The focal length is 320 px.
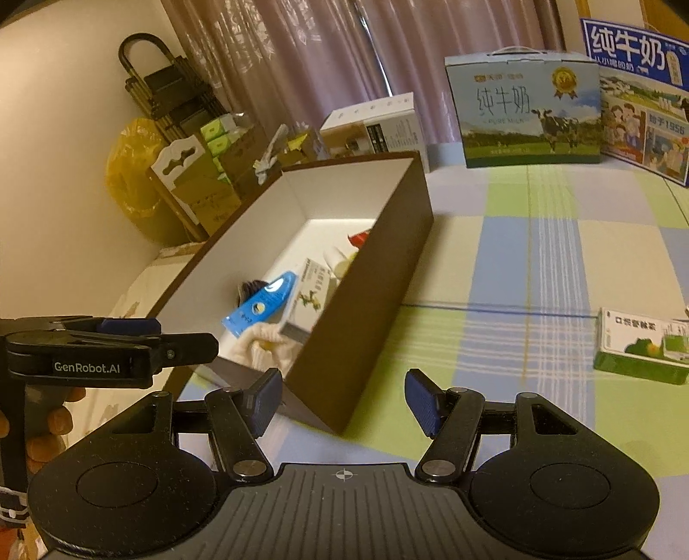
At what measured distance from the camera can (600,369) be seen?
22.0cm

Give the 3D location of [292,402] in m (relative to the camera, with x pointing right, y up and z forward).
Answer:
(-0.039, -0.080, 0.238)

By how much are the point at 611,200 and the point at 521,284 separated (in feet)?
0.796

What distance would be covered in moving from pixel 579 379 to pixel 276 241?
45.5 cm

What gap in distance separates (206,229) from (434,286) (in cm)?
112.0

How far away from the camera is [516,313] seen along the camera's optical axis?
0.300m

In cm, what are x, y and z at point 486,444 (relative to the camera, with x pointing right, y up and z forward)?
(10.7, -11.0, 20.7)

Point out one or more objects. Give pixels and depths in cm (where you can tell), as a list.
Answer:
- small green-and-white carton (642, 351)
- checked blue-and-green tablecloth (534, 267): 32.7 cm

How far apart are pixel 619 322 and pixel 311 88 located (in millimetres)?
1591

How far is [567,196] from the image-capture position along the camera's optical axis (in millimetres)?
379

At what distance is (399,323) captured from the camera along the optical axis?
34.8 cm

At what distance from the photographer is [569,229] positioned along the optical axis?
34.1cm

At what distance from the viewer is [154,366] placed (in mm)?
149

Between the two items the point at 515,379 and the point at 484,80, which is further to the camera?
the point at 484,80

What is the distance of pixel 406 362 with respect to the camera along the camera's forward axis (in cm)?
31.2

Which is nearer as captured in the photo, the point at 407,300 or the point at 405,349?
the point at 405,349

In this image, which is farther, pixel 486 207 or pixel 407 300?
pixel 486 207

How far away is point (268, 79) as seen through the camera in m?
1.341
